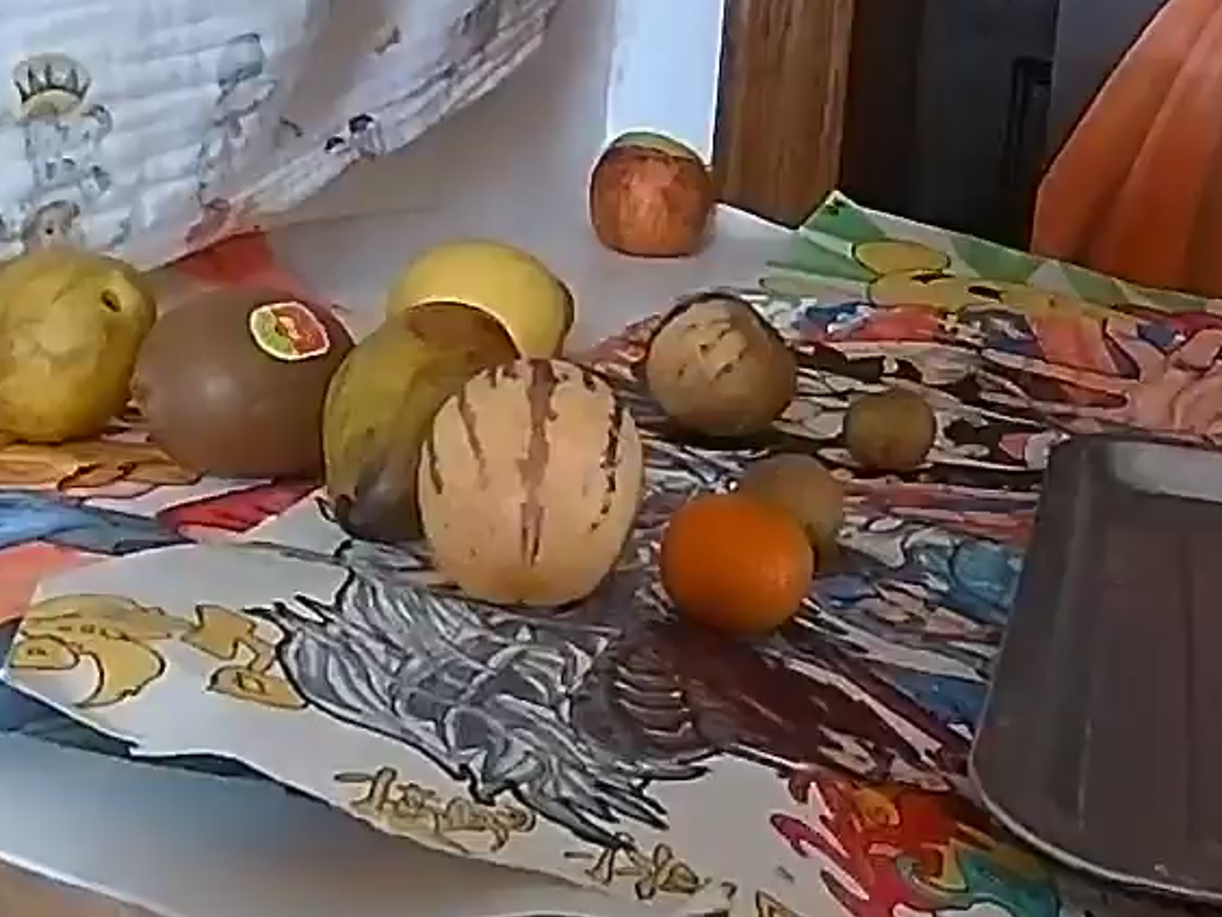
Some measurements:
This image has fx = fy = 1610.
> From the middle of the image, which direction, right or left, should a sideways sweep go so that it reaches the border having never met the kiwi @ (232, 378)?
Right.
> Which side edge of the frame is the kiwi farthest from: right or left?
Right.
